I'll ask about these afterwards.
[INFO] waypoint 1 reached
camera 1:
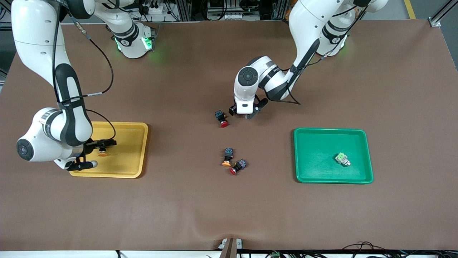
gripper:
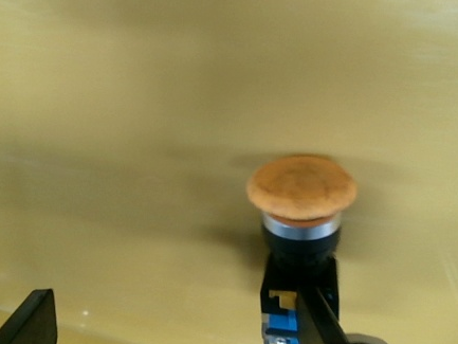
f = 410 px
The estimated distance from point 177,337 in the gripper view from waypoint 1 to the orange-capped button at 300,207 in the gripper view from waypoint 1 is 13.1 centimetres.
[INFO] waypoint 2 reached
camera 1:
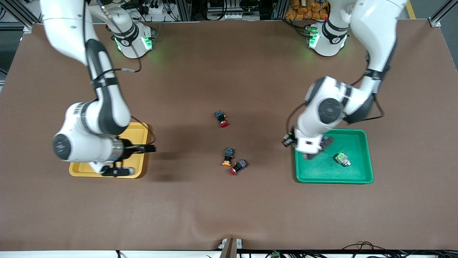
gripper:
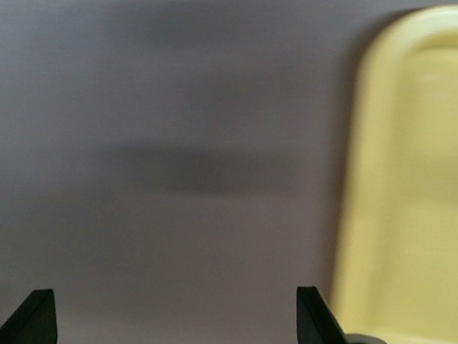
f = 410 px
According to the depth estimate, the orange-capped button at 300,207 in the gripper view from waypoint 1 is 13.8 centimetres from the camera.
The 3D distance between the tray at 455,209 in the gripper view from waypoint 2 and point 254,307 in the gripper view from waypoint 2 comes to 15.9 centimetres.
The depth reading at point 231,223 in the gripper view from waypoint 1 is 18.7 centimetres.
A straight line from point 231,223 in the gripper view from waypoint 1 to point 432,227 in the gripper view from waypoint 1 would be 8.3 centimetres long.
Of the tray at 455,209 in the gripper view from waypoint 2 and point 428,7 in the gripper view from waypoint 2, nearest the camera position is point 428,7 in the gripper view from waypoint 2.
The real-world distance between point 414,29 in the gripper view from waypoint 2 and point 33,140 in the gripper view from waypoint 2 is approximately 27.1 centimetres.
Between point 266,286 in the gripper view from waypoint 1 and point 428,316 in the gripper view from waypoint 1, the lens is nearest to point 266,286 in the gripper view from waypoint 1.
